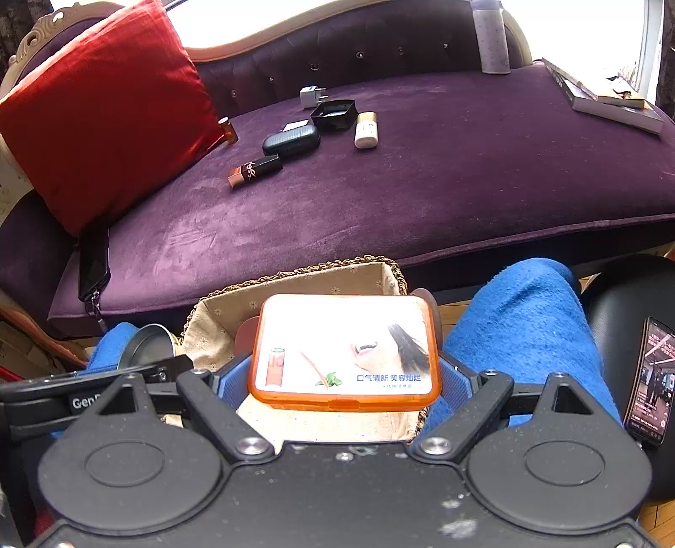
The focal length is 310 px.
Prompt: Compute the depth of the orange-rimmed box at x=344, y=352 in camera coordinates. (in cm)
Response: 11.7 cm

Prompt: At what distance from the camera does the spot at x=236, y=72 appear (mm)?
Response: 571 mm

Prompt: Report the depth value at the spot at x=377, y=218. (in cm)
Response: 33.3 cm

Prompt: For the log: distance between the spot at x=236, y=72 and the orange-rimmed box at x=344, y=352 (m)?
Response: 0.709 m

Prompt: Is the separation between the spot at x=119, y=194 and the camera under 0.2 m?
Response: no

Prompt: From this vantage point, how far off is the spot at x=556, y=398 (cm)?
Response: 7.1 cm

